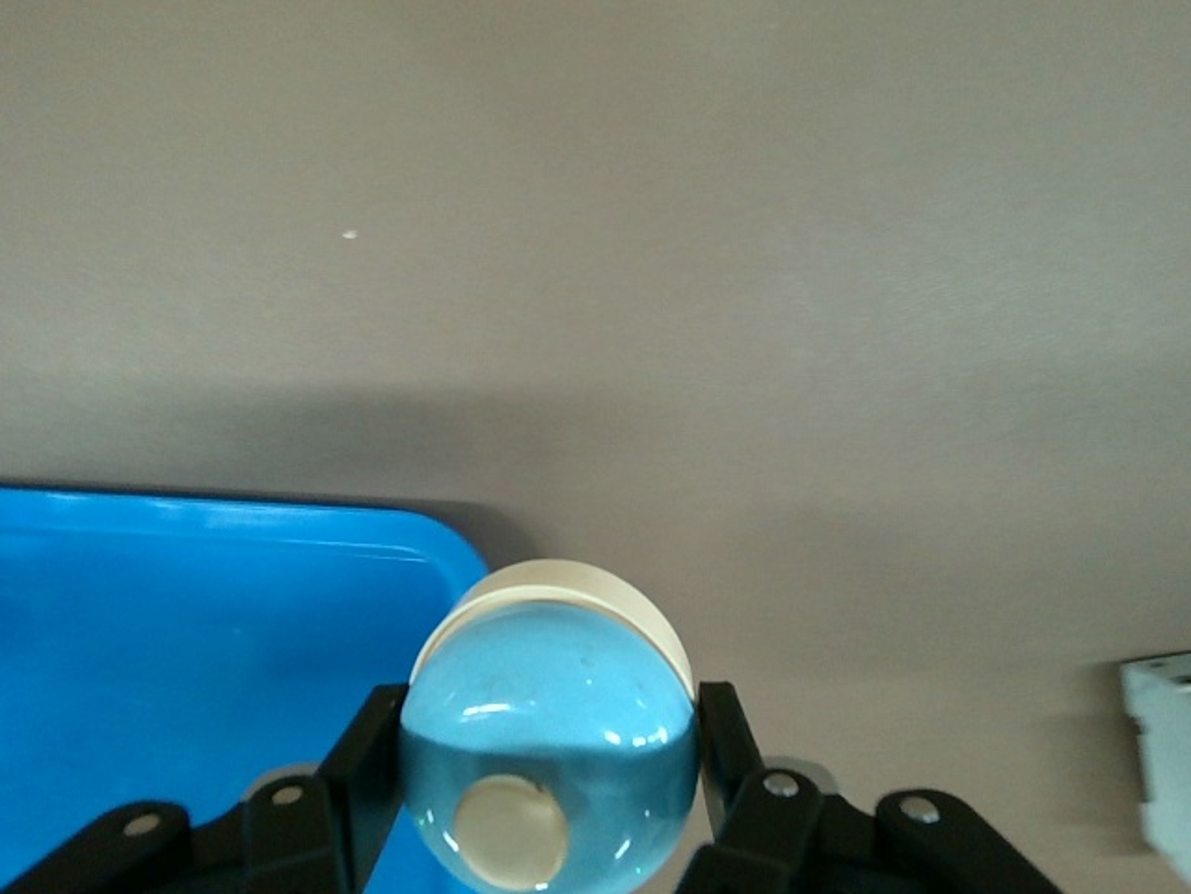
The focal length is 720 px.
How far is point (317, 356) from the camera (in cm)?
28.5
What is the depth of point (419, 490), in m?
0.287
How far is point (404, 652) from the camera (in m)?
0.290
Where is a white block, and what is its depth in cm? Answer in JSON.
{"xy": [1162, 755], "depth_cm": 25.6}
